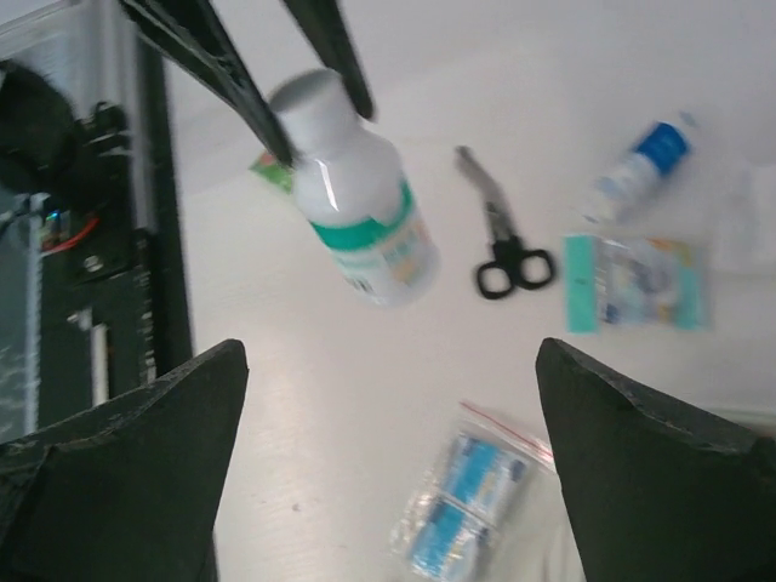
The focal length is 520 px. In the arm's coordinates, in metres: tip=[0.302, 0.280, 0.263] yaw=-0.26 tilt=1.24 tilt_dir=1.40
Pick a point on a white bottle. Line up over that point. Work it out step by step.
White bottle: at (352, 190)
Where the gripper would land: (475, 426)
Offset right in the picture ~ -0.019 m
Offset up in the picture ~ 0.065 m
Picture right, in the arm's axes = (cos(yaw), sin(yaw)) = (cos(-0.26), sin(-0.26)) = (0.966, -0.257)
Picture up, in the arm's axes = (-sin(yaw), cos(yaw)) = (0.257, 0.966)
Move = offset right * picture right + offset up * picture up = -0.019 * (0.966, -0.257) + 0.065 * (0.257, 0.966) = (-0.002, 0.068) m
Goal = tip + move = (0.302, 0.280) + (-0.002, 0.068) = (0.300, 0.348) m
Length of the move = sqrt((-0.002)**2 + 0.068**2) = 0.068 m
Already lined up (within 0.02 m)? 0.068 >= 0.02, so no
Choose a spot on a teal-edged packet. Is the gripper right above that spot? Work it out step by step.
Teal-edged packet: at (633, 275)
Where the gripper would land: (475, 426)
Offset right in the picture ~ 0.120 m
Offset up in the picture ~ 0.101 m
Picture right, in the arm's axes = (cos(yaw), sin(yaw)) = (cos(-0.26), sin(-0.26)) = (0.966, -0.257)
Picture up, in the arm's axes = (-sin(yaw), cos(yaw)) = (0.257, 0.966)
Move = offset right * picture right + offset up * picture up = 0.120 * (0.966, -0.257) + 0.101 * (0.257, 0.966) = (0.142, 0.067) m
Goal = tip + move = (0.302, 0.280) + (0.142, 0.067) = (0.444, 0.347) m
Length of the move = sqrt(0.142**2 + 0.067**2) = 0.157 m
Lined up (within 0.02 m)? 0.157 >= 0.02, so no
